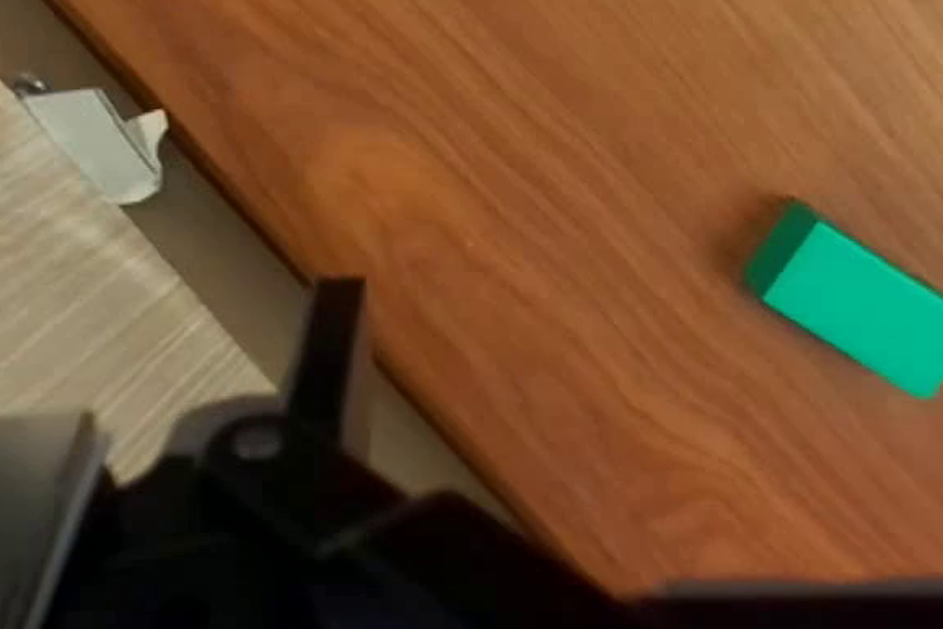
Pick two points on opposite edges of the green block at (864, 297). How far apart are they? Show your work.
Actual span ≈ 3.0 cm
Edge pixels: (833, 347), (886, 265)
Apparent span = sqrt((886 - 833)^2 + (347 - 265)^2) = 98 px
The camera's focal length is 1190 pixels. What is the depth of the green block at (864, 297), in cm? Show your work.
Depth = focal length * actual span / apparent span = 1190 * 3.0 / 98 = 36.4 cm
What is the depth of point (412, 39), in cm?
38.2
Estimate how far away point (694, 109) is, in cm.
38.2
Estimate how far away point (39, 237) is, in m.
0.404
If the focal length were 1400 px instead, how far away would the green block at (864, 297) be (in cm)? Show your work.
Depth = focal length * actual span / apparent span = 1400 * 3.0 / 98 = 42.9 cm
